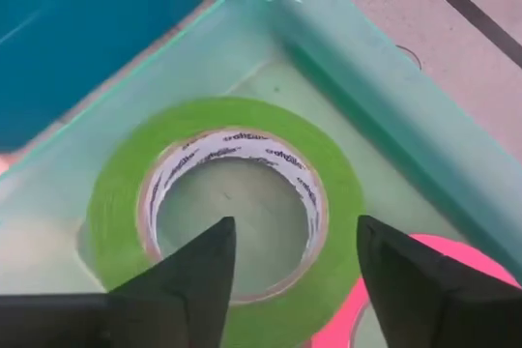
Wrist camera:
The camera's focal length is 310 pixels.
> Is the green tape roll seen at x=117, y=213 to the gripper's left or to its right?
Left
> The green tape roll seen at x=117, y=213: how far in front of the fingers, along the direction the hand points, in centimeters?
Approximately 2.6 cm
